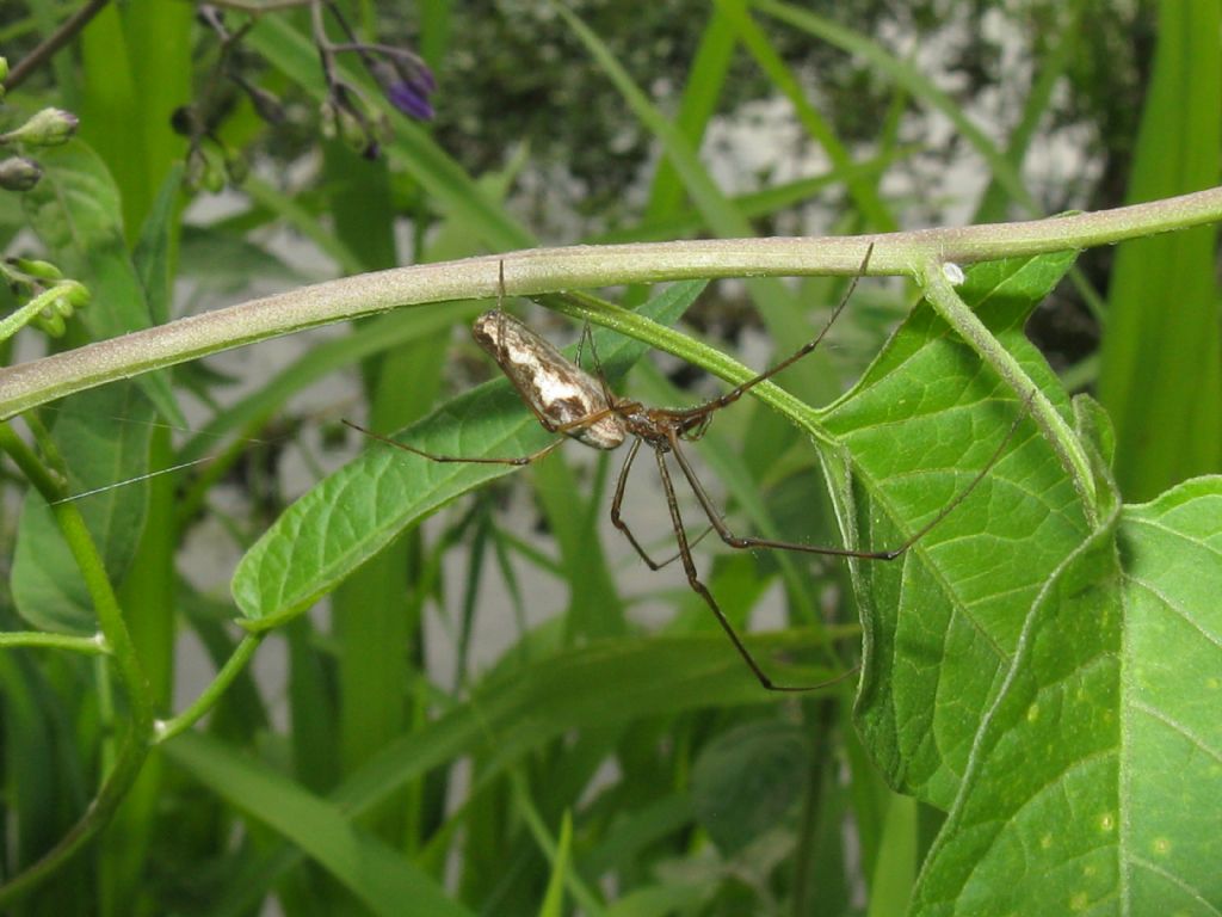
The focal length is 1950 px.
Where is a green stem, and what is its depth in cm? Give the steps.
Location: (1014, 379)
Edges: (926, 262), (1098, 521)
Size in the image = √((1098 - 926)² + (521 - 262)²) = 311 px
Real size ≈ 1.3 cm
Distance = focal length × real size / size in the image = 1950 × 1.3 / 311 = 8.2 cm
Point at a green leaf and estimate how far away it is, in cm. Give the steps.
Location: (970, 547)
Edges: (921, 797), (975, 268)
Size in the image = √((975 - 921)² + (797 - 268)²) = 532 px
Real size ≈ 2.4 cm
Distance = focal length × real size / size in the image = 1950 × 2.4 / 532 = 8.8 cm
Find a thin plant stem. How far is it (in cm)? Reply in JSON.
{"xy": [211, 690], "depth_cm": 9.5}
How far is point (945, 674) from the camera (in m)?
0.09
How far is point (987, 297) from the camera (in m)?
0.09
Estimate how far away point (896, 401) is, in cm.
9.0
